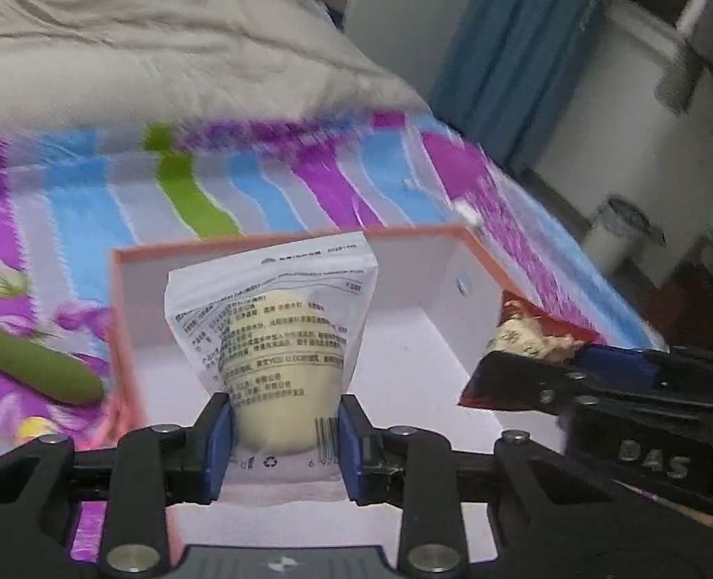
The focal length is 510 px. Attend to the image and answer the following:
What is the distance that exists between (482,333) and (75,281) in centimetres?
39.9

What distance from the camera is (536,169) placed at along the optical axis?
2.343m

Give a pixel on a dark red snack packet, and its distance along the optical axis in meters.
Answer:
[532, 334], 0.195 meters

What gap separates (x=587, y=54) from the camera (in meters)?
1.908

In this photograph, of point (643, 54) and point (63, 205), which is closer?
point (63, 205)

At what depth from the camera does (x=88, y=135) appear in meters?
0.530

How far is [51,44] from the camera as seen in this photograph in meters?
0.653

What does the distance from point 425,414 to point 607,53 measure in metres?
2.084

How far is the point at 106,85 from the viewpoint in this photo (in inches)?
21.67

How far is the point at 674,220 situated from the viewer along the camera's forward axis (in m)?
1.883

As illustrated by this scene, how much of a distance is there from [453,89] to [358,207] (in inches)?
75.54

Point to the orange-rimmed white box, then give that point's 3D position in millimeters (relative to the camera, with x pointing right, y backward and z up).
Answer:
(429, 302), at (81, -558, -14)

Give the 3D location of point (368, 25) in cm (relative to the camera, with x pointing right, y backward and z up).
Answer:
(7.5, -183.6, 104.1)

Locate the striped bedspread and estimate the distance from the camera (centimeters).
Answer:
(48,201), 47.7 centimeters

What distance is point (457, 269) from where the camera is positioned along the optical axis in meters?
0.518

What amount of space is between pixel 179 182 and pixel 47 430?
1.183 feet

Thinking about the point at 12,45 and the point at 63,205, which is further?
the point at 12,45

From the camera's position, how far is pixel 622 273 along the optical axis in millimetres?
2026

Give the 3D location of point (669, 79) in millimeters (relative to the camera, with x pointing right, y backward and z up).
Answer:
(996, -1271, 637)

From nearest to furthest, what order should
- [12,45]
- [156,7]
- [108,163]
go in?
[108,163] < [12,45] < [156,7]
